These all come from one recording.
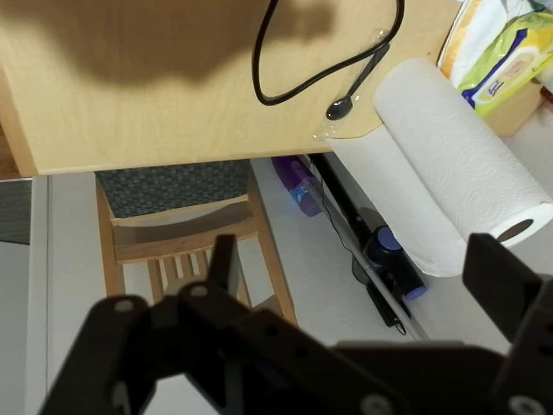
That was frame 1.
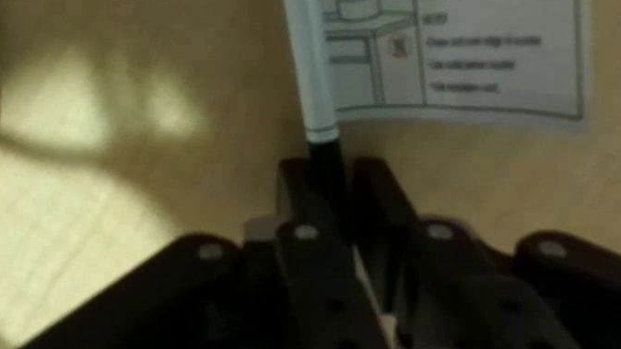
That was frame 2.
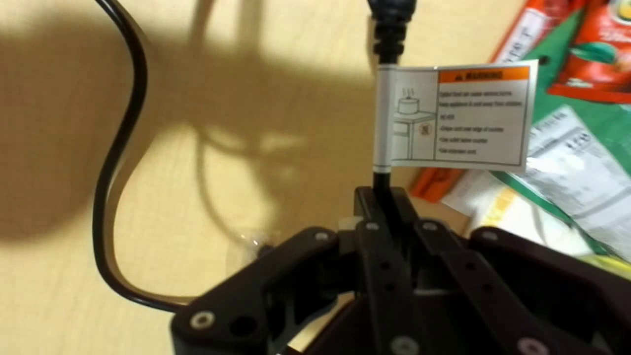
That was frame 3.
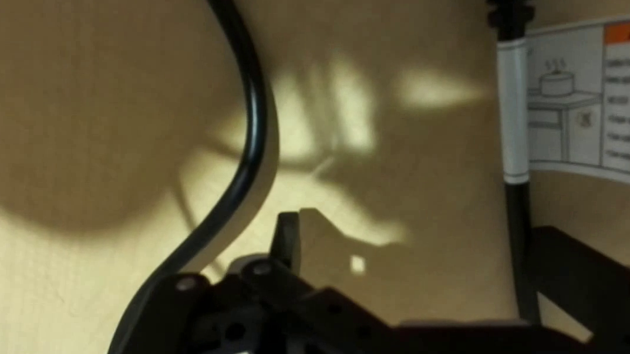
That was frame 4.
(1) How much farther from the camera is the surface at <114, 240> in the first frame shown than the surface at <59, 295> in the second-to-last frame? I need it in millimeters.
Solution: 901 millimeters.
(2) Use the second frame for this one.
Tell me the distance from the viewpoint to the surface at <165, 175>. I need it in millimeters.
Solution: Roughly 178 millimeters.
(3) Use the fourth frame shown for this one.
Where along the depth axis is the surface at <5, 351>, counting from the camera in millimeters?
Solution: Roughly 270 millimeters.
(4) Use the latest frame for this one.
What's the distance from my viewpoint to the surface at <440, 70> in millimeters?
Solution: Roughly 143 millimeters.
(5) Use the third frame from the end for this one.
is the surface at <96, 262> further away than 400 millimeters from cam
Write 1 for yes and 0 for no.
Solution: 0
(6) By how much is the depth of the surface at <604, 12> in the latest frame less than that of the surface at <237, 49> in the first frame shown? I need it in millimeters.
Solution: 392 millimeters.
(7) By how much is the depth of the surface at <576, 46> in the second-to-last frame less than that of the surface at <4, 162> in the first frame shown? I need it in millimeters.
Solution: 1293 millimeters.
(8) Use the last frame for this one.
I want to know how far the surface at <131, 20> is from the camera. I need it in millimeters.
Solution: Roughly 166 millimeters.
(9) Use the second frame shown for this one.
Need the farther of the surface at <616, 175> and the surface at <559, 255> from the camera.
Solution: The surface at <616, 175>.
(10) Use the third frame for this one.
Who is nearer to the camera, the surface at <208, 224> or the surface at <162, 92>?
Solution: The surface at <162, 92>.
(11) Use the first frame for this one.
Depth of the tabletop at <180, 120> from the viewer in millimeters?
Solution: Roughly 575 millimeters.
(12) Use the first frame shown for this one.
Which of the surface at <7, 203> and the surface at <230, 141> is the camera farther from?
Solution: The surface at <7, 203>.
